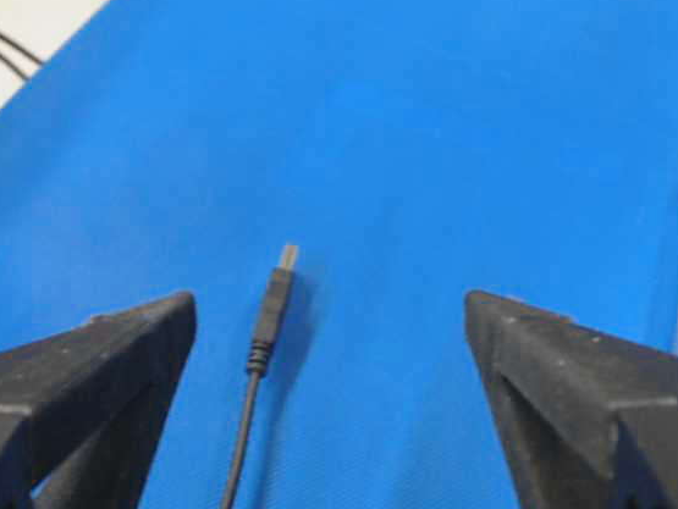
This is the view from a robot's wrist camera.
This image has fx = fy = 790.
How far is the surface at (309, 453) located from the surface at (126, 25)? Give it in inches.
=> 8 inches
Who's farther from the camera here, the surface at (211, 18) or the surface at (309, 453)?
=> the surface at (211, 18)
Please compute the straight-line distance between the surface at (313, 278) and the surface at (211, 18). Give it in inches.
=> 5 inches
How far do you reckon the surface at (599, 431) is from the surface at (117, 192)? Give it in inches.
=> 9 inches
which is nearer, the surface at (313, 278) or the surface at (599, 431)
=> the surface at (599, 431)
How far back from the lens is the surface at (373, 227)? Give it in inches.
=> 11 inches
